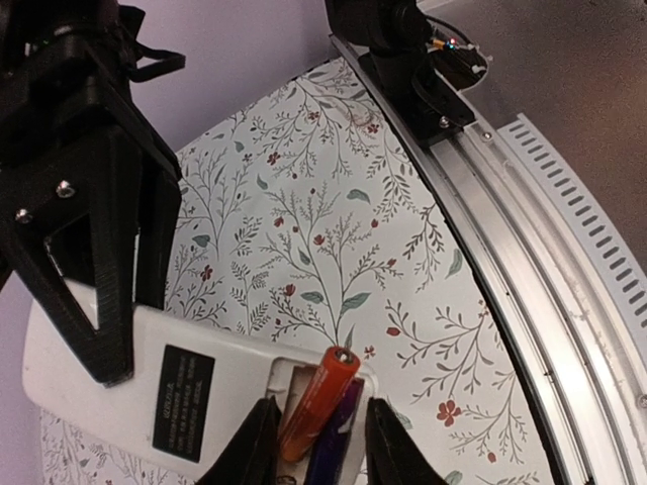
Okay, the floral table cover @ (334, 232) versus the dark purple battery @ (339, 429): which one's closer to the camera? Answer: the dark purple battery
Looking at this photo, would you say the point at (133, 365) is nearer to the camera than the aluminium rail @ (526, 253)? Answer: yes
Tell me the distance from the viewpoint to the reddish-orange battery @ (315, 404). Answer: around 9 centimetres
